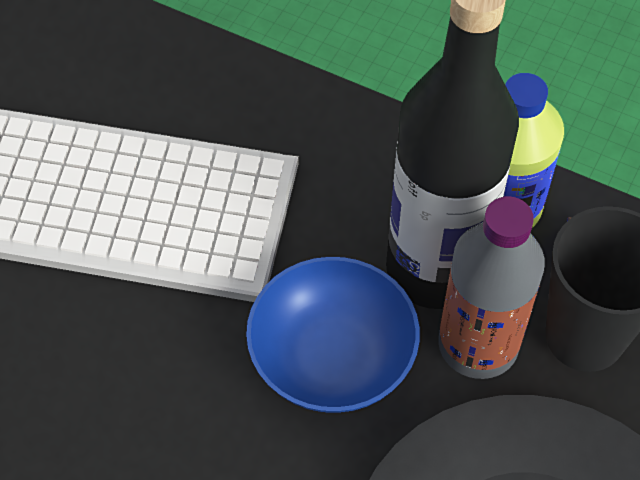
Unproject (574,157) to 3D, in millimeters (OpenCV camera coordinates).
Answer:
(379, -123, 1849)

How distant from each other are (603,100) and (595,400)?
1.09 metres

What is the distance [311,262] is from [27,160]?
24.8 centimetres

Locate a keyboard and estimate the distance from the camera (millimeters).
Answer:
(141, 205), 957 millimeters

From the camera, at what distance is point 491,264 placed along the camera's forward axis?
0.79m

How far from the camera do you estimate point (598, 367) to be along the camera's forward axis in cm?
89.5

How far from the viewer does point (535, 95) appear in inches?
33.72

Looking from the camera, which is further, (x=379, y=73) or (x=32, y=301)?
(x=379, y=73)

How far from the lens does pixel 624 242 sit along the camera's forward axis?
0.86 metres

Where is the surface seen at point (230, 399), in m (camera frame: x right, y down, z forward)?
(-0.064, 0.114, 0.890)

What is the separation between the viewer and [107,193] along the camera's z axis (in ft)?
3.17

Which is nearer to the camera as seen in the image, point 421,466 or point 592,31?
point 421,466

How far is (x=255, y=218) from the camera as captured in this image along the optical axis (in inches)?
37.43

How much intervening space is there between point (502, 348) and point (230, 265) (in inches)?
8.37

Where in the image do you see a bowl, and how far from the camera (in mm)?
(333, 334), 913 mm

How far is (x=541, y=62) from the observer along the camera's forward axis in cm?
194.4

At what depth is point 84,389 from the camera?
89.4cm

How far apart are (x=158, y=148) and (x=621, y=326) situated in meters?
0.39

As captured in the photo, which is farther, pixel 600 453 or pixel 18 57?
pixel 18 57
